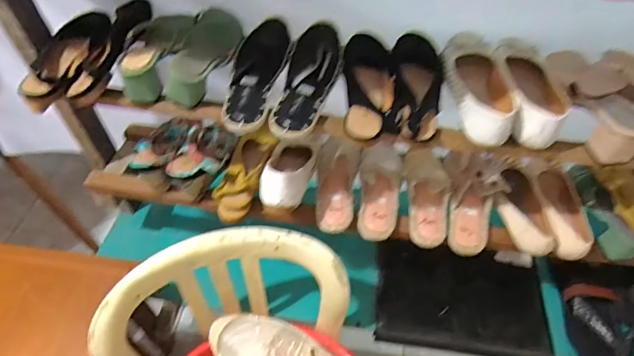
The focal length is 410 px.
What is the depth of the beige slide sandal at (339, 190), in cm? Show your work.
Edge pixels: (341, 139), (328, 233)
True size parallel to the image plane ≈ 18.3 cm
Size in the image = √((341 − 328)² + (233 − 139)²) = 95 px
Distance from the camera = focal length × true size ÷ size in the image = 410 × 18.3 ÷ 95 = 79.0 cm
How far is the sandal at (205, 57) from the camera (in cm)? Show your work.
Edge pixels: (228, 12), (176, 104)
True size parallel to the image plane ≈ 16.9 cm
Size in the image = √((228 − 176)² + (104 − 12)²) = 106 px
Distance from the camera = focal length × true size ÷ size in the image = 410 × 16.9 ÷ 106 = 65.4 cm
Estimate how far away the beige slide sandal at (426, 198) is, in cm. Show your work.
Edge pixels: (423, 147), (433, 248)
True size parallel to the image plane ≈ 19.6 cm
Size in the image = √((433 − 423)² + (248 − 147)²) = 101 px
Distance from the camera = focal length × true size ÷ size in the image = 410 × 19.6 ÷ 101 = 79.6 cm
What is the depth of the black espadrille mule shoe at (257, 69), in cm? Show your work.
Edge pixels: (276, 17), (234, 133)
True size parallel to the image plane ≈ 19.5 cm
Size in the image = √((276 − 234)² + (133 − 17)²) = 123 px
Distance from the camera = focal length × true size ÷ size in the image = 410 × 19.5 ÷ 123 = 65.0 cm
